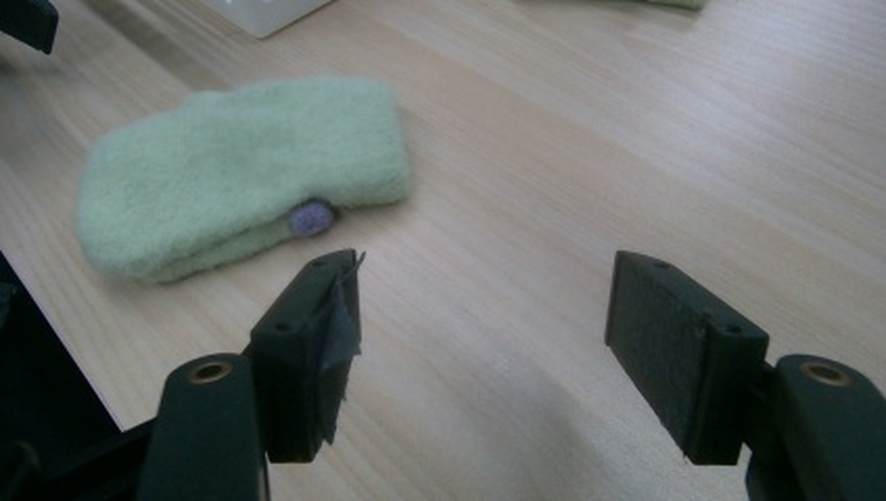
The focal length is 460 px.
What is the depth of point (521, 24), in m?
0.231
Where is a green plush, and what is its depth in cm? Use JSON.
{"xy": [201, 174], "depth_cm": 15.1}
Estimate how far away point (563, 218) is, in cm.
16.5
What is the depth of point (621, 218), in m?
0.163
